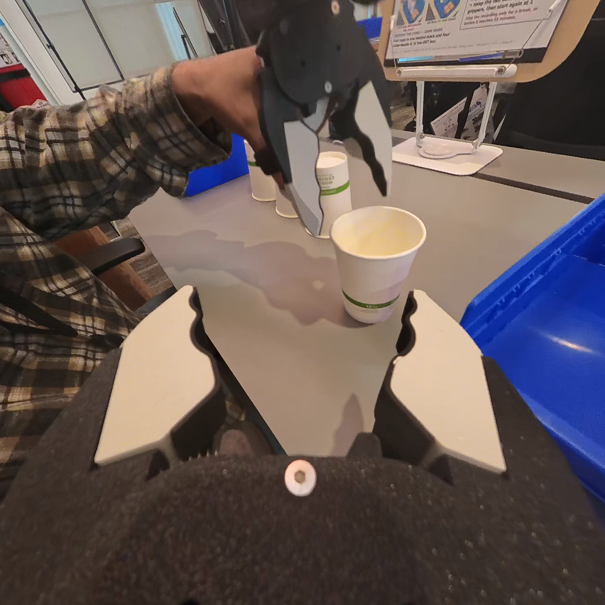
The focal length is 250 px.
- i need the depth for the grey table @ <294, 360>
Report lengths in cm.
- 28.6 centimeters
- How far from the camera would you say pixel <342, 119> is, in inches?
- 8.7 inches
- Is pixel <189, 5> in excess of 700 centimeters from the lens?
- no
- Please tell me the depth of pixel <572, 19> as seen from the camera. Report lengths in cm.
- 35.1 centimeters
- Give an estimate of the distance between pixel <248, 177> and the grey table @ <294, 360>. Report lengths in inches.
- 21.7 inches
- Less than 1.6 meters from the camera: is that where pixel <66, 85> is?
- no
